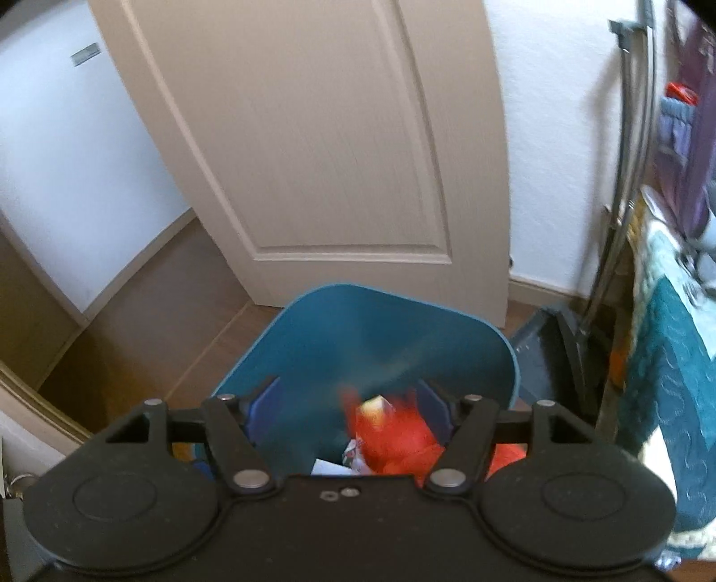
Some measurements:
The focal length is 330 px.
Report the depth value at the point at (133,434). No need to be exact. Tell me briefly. 69 mm, roughly.
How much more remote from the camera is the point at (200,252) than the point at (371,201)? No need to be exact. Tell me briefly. 884 mm more distance.
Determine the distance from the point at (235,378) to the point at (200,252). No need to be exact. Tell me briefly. Around 1419 mm, point to point.
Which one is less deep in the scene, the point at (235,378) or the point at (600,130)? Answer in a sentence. The point at (235,378) is in front.
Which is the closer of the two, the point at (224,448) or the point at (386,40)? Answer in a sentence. The point at (224,448) is nearer.
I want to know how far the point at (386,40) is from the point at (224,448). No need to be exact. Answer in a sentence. That's roughly 522 mm.
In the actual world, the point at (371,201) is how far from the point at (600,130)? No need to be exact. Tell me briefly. Around 457 mm, point to point.
